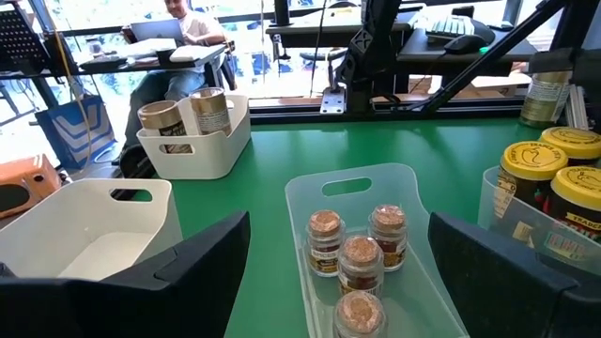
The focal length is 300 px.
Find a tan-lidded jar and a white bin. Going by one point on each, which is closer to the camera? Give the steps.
Tan-lidded jar: at (208, 99), depth ~ 48.8 cm
White bin: at (86, 234), depth ~ 37.2 cm
Comparison: 37.2 < 48.8
Answer: white bin
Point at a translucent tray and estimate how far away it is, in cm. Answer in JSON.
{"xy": [423, 314], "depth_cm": 27.4}
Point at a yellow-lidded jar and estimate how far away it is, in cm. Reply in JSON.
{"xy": [577, 141], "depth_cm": 28.9}
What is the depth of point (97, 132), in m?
2.593
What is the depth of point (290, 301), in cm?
29.6
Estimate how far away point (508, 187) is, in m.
0.287
